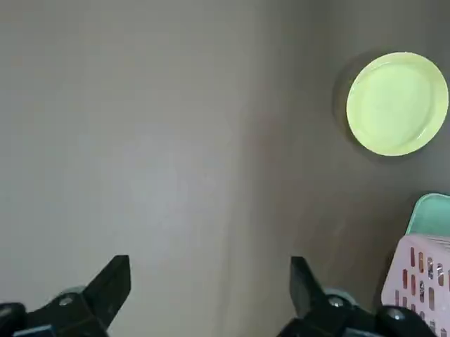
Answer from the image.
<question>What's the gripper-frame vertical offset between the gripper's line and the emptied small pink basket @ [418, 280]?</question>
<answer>16.1 cm down</answer>
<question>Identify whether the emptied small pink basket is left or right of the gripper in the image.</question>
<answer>Right</answer>
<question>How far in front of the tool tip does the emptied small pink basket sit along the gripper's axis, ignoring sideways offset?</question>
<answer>Approximately 27.2 cm</answer>
